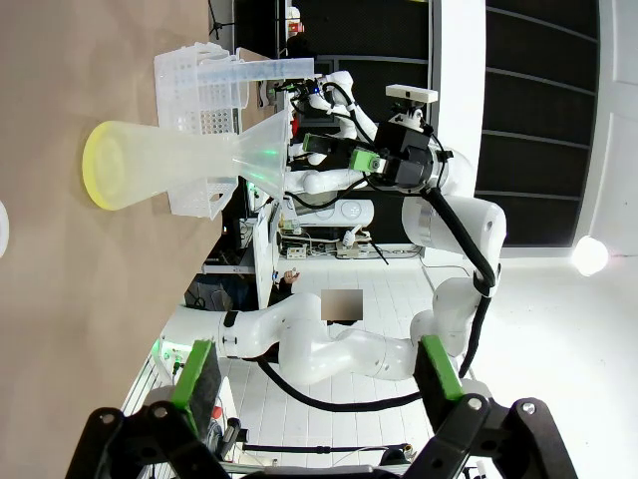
The surface at <52, 208> — depth? I need it in m. Leave out the unit.
0.274

The flask at <170, 165> — depth? I need it in m. Leave out the unit.
0.341

The surface at <326, 452> — depth? I need it in m. Leave out the unit.
1.354

The surface at <73, 130> — depth? I need it in m. Leave out the unit.
0.297

The surface at <58, 220> — depth? I need it in m. Leave out the unit.
0.285

The surface at <586, 148> — depth? I need it in m. Leave out the unit.
4.264

From where this photo was taken, how far away is the surface at <209, 350>? I need it in m. Leave out the unit.
0.128

